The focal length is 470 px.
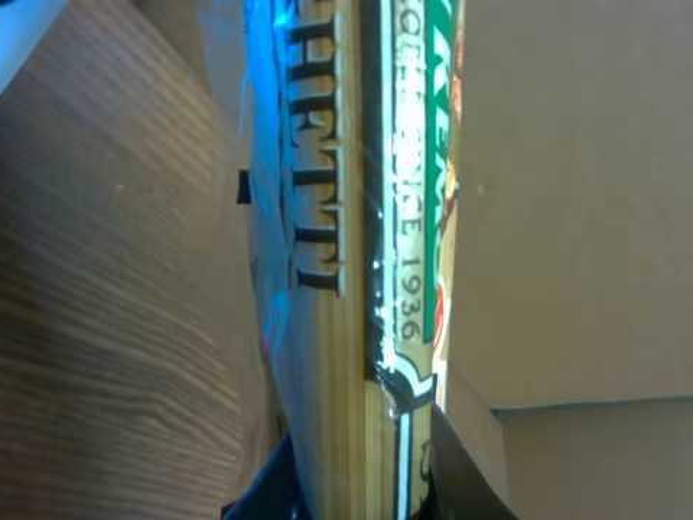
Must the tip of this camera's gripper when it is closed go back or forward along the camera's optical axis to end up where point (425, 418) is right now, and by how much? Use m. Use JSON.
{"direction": "back", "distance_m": 0.029}

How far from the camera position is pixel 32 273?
158 millimetres

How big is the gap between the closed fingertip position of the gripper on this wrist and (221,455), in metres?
0.139

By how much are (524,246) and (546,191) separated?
0.209ft

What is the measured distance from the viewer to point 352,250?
0.062m

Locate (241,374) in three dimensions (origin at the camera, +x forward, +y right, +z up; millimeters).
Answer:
(232, -51, -56)

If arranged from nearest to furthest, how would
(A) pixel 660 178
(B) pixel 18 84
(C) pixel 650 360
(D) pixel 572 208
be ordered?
(B) pixel 18 84, (A) pixel 660 178, (D) pixel 572 208, (C) pixel 650 360

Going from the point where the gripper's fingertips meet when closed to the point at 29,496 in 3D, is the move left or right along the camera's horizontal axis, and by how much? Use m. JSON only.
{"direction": "left", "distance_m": 0.099}

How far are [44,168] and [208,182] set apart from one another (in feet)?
0.269

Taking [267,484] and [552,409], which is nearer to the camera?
[267,484]

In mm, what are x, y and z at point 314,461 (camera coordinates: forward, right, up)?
(66, -5, -28)

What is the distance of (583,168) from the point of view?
31.9 centimetres

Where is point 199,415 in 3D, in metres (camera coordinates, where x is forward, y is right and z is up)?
(0.204, -0.063, -0.067)

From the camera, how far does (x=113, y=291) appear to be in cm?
18.3

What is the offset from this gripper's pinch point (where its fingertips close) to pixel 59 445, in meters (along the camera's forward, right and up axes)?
(0.059, -0.096, -0.025)

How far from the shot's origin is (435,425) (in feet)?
0.227

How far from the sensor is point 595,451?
616 millimetres

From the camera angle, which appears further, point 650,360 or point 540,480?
point 540,480

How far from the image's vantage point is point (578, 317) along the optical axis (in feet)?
1.516

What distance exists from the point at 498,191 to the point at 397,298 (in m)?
0.309

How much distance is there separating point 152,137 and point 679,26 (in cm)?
27.4

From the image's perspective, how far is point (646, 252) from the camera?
0.375 m

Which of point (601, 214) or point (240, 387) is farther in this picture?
point (601, 214)

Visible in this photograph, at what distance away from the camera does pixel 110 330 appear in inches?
7.00

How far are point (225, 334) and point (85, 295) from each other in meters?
0.071

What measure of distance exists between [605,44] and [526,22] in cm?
4.8

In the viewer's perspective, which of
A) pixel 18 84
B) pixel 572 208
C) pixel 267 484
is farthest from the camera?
pixel 572 208
